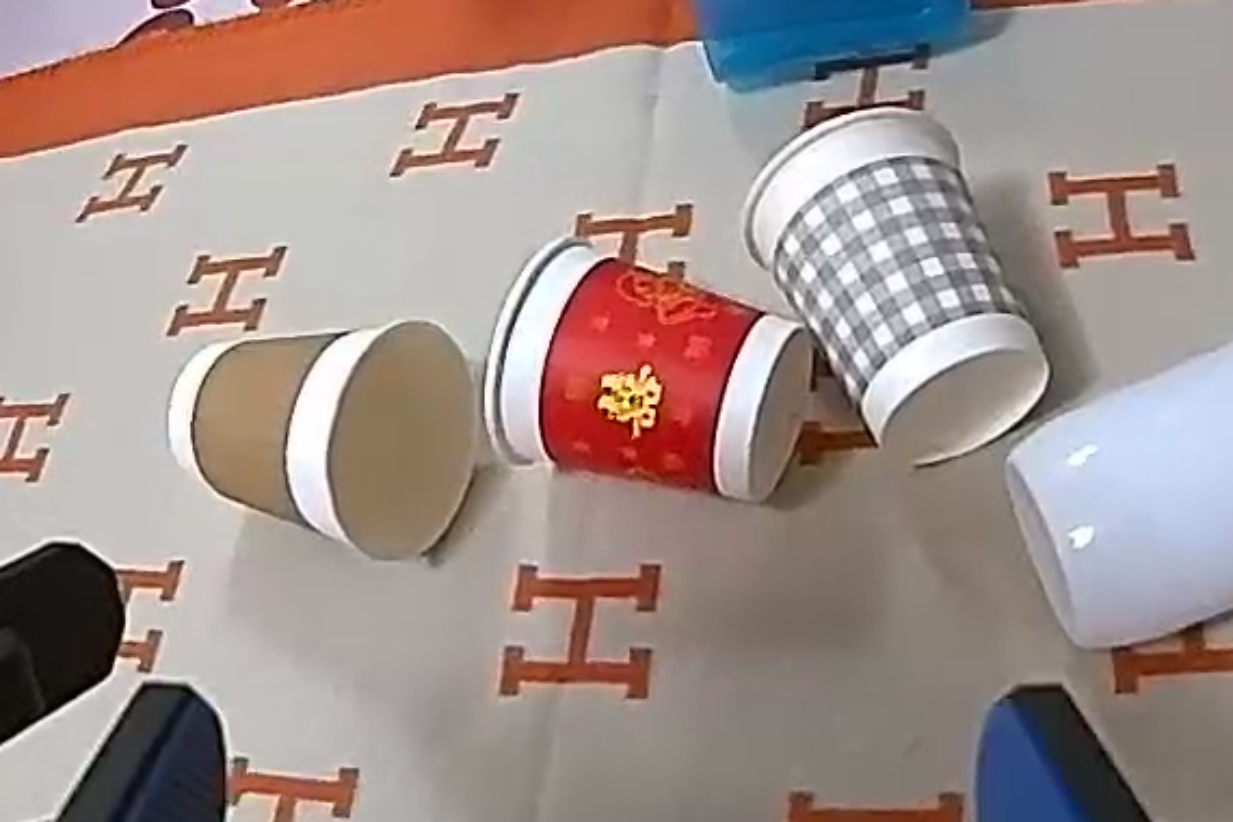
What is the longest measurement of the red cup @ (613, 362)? Estimated 8.8 cm.
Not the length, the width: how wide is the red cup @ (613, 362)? Roughly 5.7 cm.
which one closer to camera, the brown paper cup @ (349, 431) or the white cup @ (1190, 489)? The white cup is closer to the camera.
